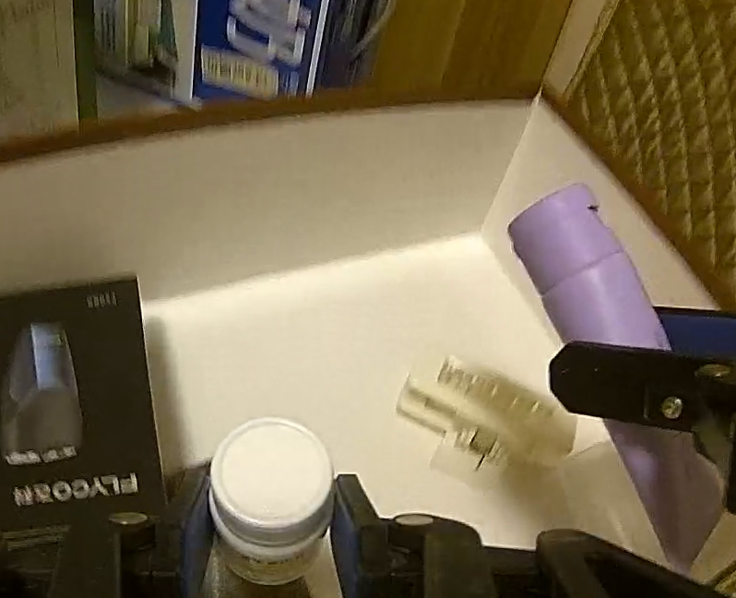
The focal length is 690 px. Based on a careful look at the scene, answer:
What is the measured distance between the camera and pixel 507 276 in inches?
16.30

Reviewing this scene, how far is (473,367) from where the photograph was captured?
332 millimetres

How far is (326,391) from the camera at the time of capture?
0.333 m

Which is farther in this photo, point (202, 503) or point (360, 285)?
point (360, 285)

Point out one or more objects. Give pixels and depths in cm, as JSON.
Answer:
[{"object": "box", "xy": [146, 198], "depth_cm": 28.5}, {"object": "black carton", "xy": [58, 401], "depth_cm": 23.5}]

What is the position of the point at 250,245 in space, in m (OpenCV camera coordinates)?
(-0.059, -0.027, 0.340)

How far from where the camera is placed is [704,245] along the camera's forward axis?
0.681 metres

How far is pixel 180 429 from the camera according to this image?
30.1cm

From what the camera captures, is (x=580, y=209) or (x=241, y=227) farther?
(x=241, y=227)

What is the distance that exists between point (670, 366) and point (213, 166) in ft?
0.687

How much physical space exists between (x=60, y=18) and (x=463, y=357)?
277mm

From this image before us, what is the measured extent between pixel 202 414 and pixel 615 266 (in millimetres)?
203

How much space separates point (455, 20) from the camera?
699mm

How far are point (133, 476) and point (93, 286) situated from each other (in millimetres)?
100

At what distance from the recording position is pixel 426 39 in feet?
2.275

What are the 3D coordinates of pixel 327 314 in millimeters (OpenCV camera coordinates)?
(-21, 8, 364)

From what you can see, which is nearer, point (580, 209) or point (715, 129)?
point (580, 209)

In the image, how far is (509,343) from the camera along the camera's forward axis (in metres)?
0.381
